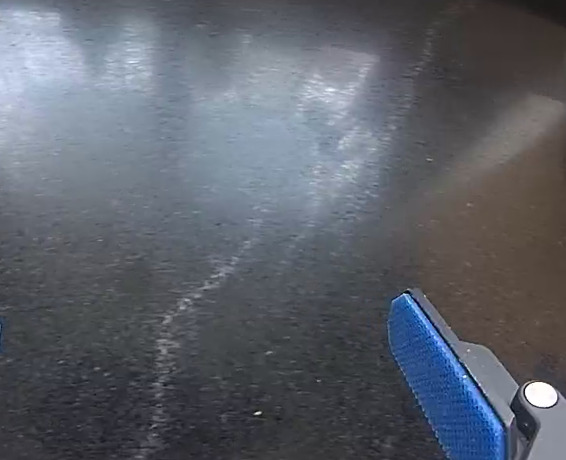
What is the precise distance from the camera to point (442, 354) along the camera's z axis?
9.6cm

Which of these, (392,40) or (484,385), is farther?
(392,40)

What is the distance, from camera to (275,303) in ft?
0.799

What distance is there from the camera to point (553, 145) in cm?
33.5

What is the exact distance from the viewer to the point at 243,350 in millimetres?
232

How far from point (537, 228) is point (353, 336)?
0.520 ft

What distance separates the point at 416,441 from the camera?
240 mm

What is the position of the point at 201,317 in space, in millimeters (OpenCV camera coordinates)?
(-39, 43, 231)

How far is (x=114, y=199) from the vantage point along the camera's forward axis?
238mm

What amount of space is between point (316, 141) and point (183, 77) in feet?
0.280

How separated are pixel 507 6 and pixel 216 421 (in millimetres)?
410

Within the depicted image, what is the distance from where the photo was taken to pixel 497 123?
0.325 meters

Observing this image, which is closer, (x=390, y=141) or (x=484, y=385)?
(x=484, y=385)

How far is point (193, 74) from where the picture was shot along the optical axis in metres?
0.269

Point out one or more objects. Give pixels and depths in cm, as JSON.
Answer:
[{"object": "black speckled countertop", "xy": [187, 122], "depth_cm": 26.0}]

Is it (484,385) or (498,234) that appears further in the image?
(498,234)

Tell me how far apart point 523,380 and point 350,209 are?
6.16 inches

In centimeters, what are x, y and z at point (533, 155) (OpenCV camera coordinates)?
(18.9, -4.8, 32.5)
